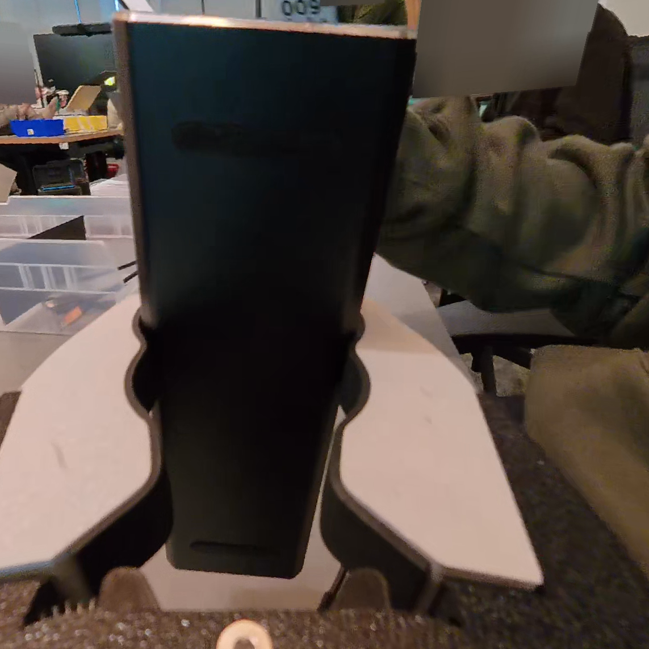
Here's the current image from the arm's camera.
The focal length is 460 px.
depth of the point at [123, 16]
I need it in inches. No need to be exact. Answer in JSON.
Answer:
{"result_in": 3}
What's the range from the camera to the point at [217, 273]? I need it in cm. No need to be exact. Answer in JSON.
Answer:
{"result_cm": 9}
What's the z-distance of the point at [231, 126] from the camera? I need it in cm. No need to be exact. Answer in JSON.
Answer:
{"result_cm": 8}
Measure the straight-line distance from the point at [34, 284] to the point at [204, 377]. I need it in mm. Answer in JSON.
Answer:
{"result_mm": 384}
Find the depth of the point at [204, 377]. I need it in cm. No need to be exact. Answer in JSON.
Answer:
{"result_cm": 11}
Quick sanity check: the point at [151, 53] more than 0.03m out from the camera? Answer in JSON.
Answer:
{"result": true}
